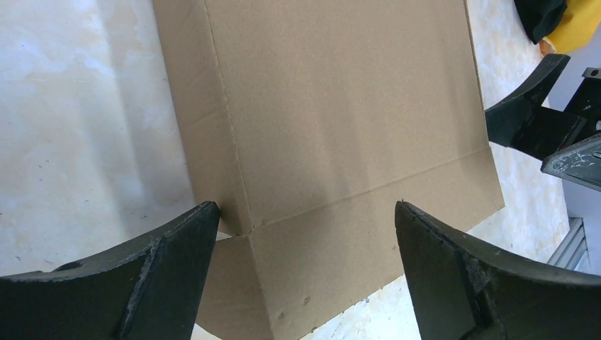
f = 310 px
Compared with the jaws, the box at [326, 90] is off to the right.
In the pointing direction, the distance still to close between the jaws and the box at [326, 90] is 0.065 m.
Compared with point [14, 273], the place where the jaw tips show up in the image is higher.
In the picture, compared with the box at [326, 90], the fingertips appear lower.
